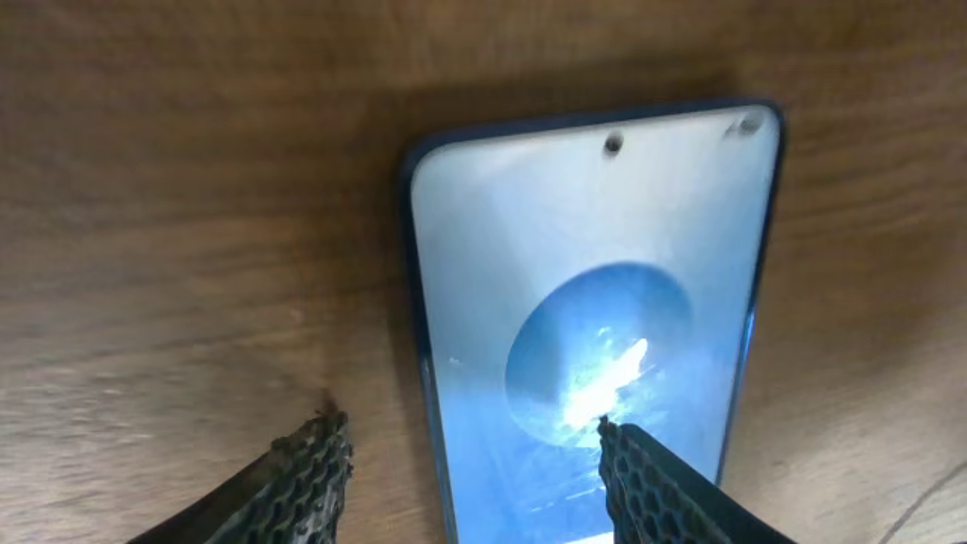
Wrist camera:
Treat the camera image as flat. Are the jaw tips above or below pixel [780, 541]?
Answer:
above
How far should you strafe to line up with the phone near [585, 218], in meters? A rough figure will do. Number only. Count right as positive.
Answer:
0.02
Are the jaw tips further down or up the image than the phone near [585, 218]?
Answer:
down
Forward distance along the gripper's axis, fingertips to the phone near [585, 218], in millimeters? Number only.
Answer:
15
